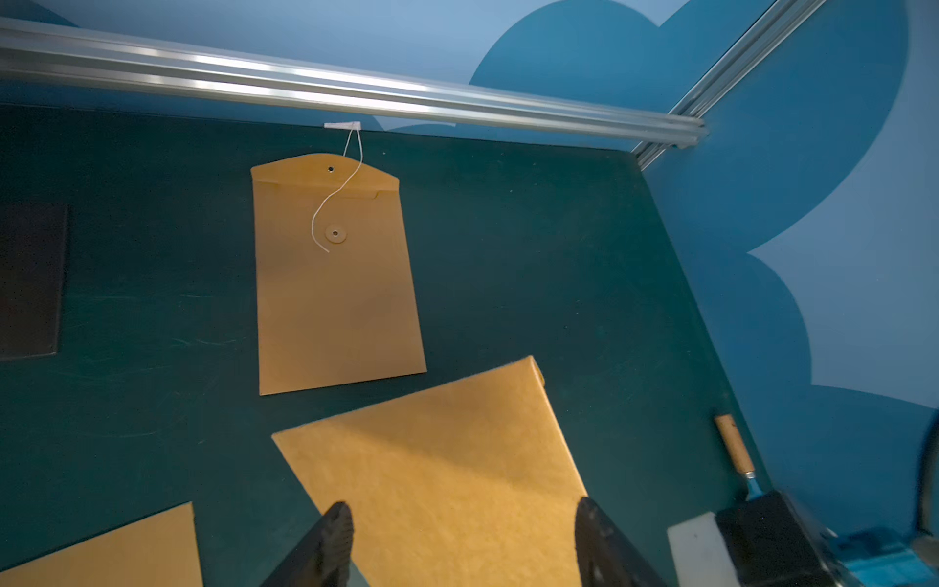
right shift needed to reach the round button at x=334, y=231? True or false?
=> False.
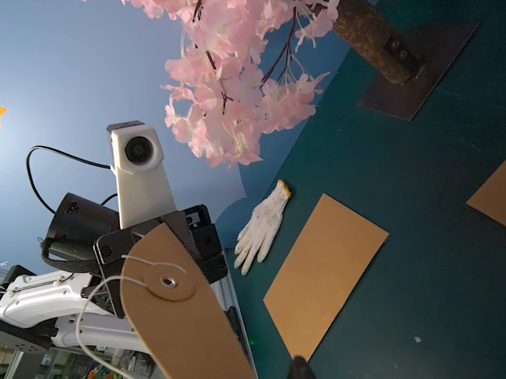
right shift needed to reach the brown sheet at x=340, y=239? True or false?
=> True.
